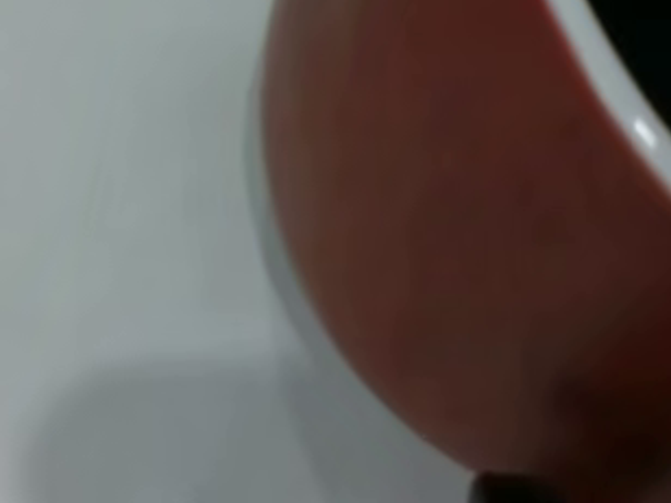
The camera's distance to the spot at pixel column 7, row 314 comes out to 6.8 inches.
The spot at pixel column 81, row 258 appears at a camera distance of 7.0 inches.
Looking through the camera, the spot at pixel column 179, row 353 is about 6.9 inches away.
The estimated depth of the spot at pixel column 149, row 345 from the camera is 6.9 inches.
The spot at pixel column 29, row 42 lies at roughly 7.2 inches from the camera.
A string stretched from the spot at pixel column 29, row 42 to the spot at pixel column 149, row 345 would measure 1.8 inches.
